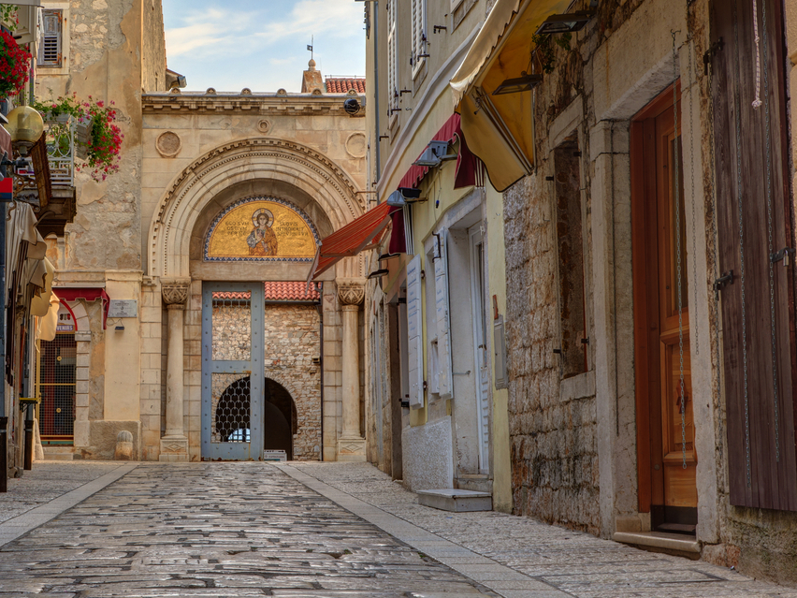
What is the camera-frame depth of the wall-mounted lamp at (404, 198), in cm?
1327.0
